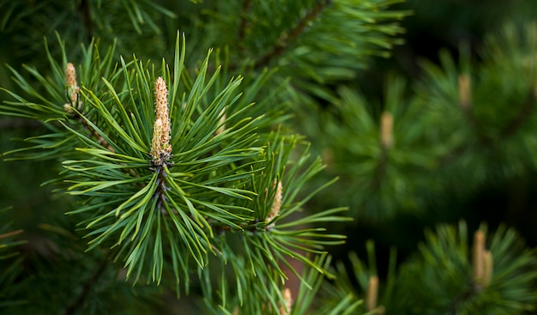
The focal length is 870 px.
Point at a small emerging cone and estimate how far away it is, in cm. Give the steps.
Position in the image: (161, 125)
Edges: (160, 76), (160, 166)
Apparent span = 166 − 76 = 90 px
Actual span ≈ 4.2 cm
Depth = focal length × actual span ÷ apparent span = 870 × 4.2 ÷ 90 = 40.6 cm
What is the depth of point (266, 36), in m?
0.55
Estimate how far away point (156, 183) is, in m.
0.42
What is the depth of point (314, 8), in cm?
52.8
